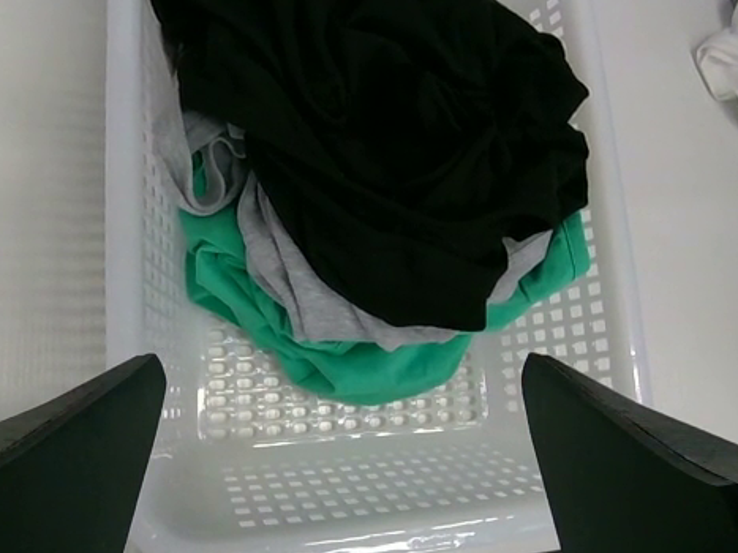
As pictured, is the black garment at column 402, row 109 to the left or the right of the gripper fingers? right
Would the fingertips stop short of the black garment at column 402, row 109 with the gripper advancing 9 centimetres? yes
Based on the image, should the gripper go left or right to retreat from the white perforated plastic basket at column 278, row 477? right
